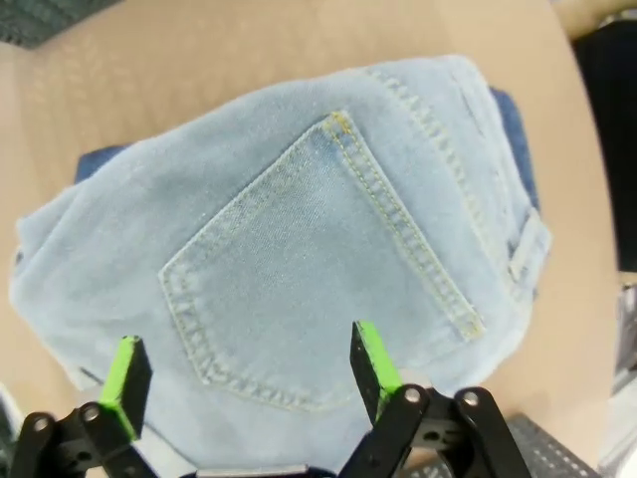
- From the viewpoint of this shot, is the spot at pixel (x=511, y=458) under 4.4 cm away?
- no
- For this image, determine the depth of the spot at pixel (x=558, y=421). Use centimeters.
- roughly 30.8 cm
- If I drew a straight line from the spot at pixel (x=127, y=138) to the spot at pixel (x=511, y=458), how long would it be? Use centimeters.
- roughly 26.7 cm
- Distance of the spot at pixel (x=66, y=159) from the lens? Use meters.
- roughly 0.214 m
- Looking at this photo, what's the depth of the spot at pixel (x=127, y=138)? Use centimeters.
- roughly 21.8 cm
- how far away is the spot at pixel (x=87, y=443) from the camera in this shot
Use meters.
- roughly 0.070 m
